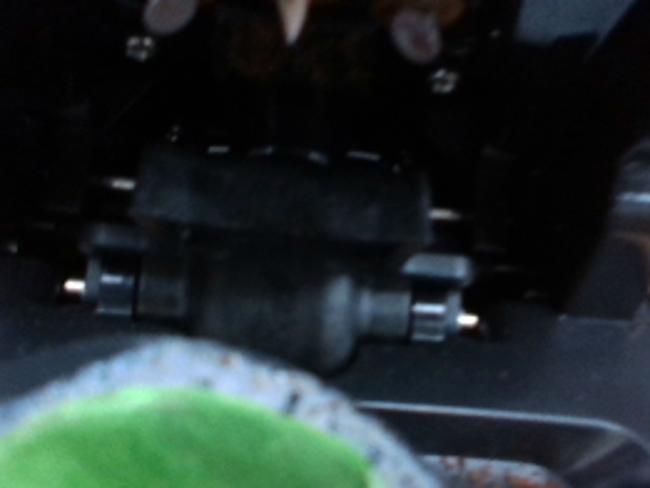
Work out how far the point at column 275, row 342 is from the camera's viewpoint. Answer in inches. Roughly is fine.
4 in, roughly.
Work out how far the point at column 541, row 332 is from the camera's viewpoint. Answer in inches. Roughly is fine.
4 in, roughly.
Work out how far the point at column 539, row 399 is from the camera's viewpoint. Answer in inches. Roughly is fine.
4 in, roughly.
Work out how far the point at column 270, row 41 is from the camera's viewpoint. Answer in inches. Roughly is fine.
4 in, roughly.
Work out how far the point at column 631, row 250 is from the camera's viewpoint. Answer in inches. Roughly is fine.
4 in, roughly.
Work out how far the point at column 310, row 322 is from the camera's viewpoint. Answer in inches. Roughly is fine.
4 in, roughly.
